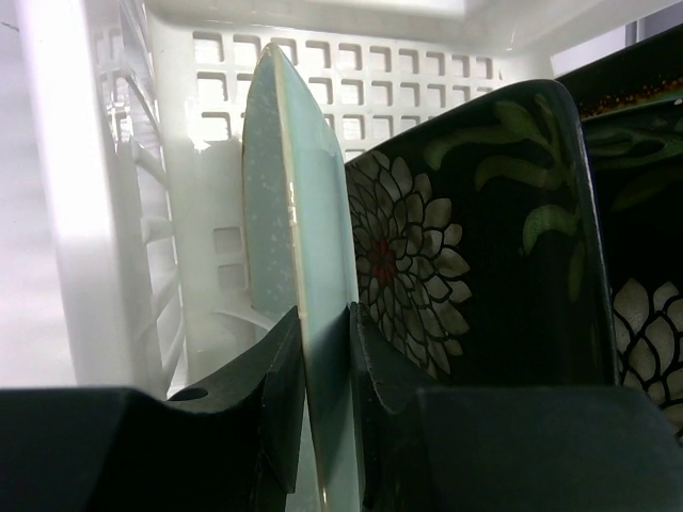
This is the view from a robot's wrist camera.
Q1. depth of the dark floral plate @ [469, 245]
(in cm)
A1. The dark floral plate @ [469, 245] sits about 14.8 cm away.

